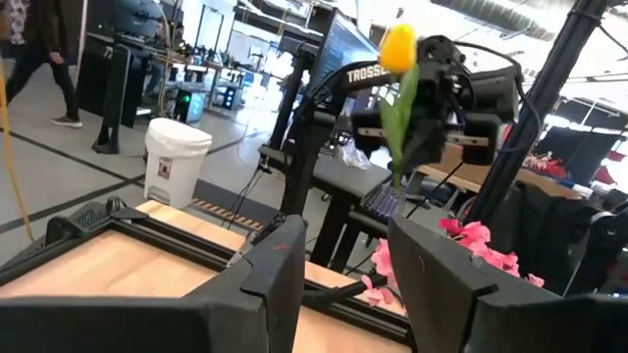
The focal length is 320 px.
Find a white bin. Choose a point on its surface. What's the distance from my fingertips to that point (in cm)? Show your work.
Where the fingertips would meet: pixel (346, 235), depth: about 11.0 cm
White bin: pixel (178, 142), depth: about 235.2 cm
Forward = object depth - fingertip depth = 235.2 - 11.0 = 224.2 cm
Right of the fingertips: about -103.9 cm
Down from the fingertips: about -29.5 cm
Distance = sqrt(forward^2 + right^2 + down^2) = sqrt(224.2^2 + (-103.9)^2 + (-29.5)^2) = 248.9 cm
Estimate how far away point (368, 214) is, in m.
1.20
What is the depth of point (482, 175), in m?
2.37
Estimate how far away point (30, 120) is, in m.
3.21
